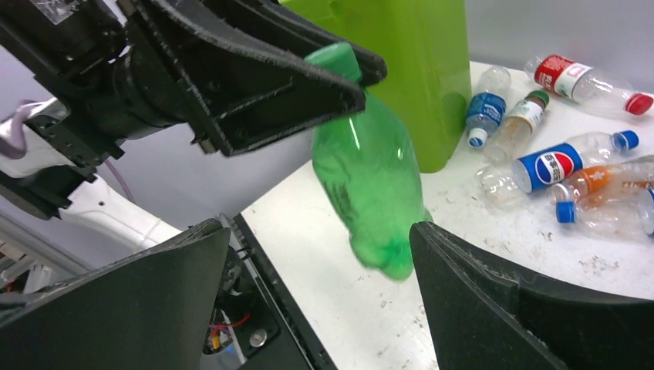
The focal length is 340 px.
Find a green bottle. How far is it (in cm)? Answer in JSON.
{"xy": [362, 148], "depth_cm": 18.4}
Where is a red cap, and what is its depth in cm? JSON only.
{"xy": [636, 102], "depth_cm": 52.5}
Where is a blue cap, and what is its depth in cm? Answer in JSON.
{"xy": [566, 217], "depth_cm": 45.1}
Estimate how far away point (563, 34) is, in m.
0.641
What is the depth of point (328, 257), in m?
0.610
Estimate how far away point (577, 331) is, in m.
0.053
